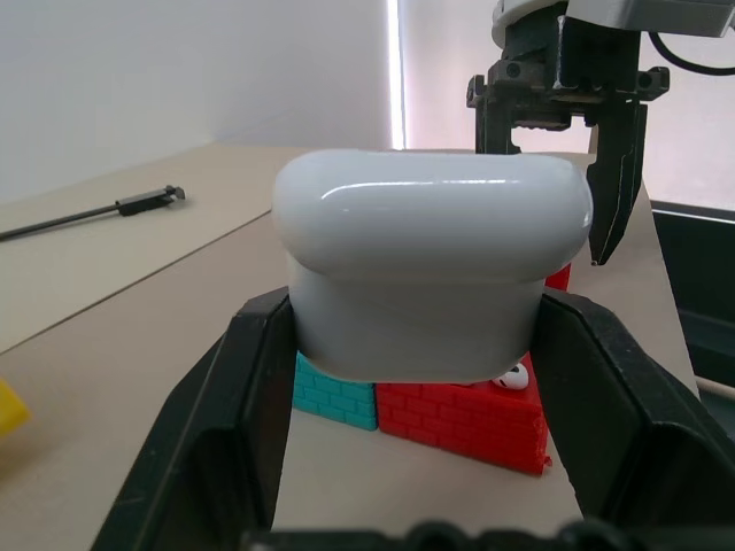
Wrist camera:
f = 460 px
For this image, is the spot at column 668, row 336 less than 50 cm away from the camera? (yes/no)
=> yes
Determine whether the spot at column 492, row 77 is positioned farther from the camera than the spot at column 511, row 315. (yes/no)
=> yes
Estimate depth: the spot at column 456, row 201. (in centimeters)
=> Maybe 7.2 cm.
